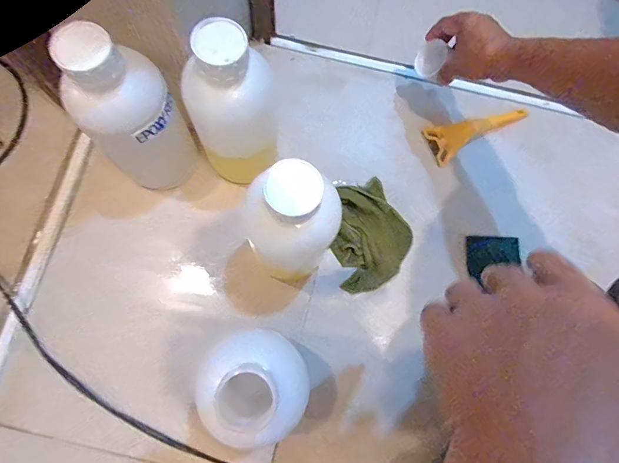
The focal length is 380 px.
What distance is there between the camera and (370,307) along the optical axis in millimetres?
502

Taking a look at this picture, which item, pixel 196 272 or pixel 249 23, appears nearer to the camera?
pixel 196 272

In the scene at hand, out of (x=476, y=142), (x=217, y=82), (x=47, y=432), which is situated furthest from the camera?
(x=476, y=142)

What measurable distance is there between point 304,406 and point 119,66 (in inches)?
16.27

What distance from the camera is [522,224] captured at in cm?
53.4

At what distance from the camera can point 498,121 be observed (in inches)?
22.40

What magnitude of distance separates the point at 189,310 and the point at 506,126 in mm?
517

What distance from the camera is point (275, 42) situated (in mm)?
619

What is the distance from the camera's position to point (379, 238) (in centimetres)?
50.5

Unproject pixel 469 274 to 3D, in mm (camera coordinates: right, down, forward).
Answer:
(214, 57, 516)

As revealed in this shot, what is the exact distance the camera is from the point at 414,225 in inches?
20.93

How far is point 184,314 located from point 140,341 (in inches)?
2.38

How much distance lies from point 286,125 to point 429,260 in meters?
0.28

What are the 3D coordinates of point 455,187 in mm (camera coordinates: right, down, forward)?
(210, -63, 554)

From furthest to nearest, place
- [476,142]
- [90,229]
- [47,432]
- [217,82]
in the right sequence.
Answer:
[476,142], [90,229], [47,432], [217,82]

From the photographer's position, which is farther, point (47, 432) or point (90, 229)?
point (90, 229)

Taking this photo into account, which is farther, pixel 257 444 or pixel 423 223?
pixel 423 223

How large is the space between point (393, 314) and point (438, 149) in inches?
9.76

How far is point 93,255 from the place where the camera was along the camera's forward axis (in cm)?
50.3

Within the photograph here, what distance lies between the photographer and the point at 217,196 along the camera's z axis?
0.53m

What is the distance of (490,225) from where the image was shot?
53.6cm

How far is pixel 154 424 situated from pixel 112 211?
0.906 feet

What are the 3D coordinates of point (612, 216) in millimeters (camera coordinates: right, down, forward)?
(419, -21, 532)
